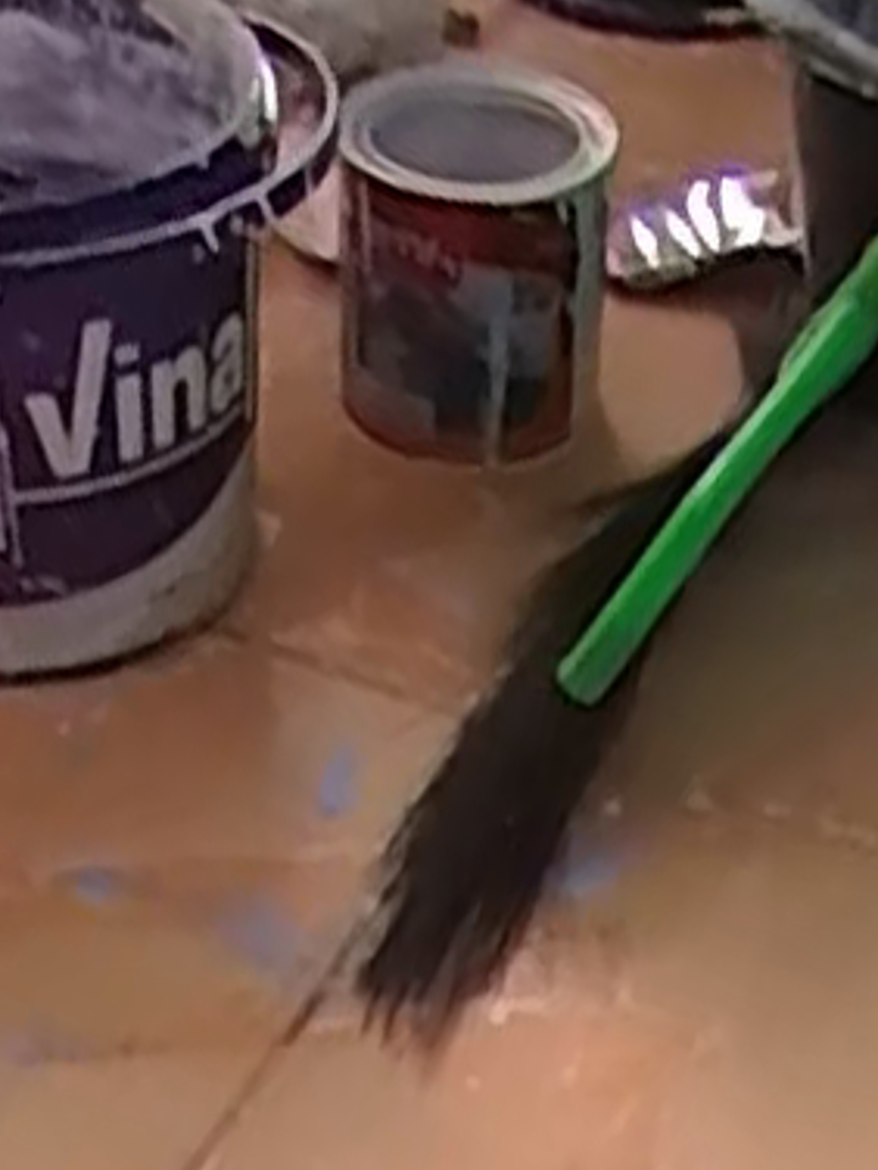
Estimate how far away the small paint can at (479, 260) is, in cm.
87.6
